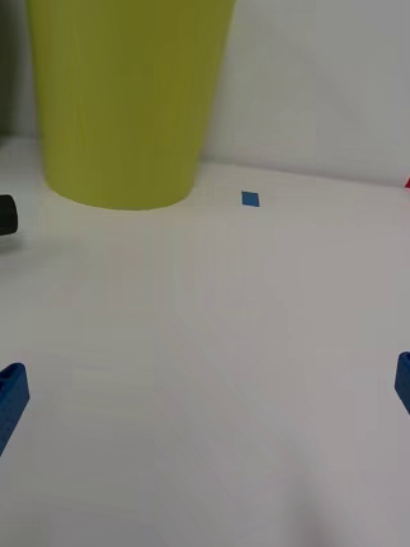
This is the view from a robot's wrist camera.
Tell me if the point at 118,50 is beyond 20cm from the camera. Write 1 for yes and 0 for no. 1
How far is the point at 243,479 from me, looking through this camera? 25.0cm.
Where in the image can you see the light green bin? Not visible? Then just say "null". 130,62
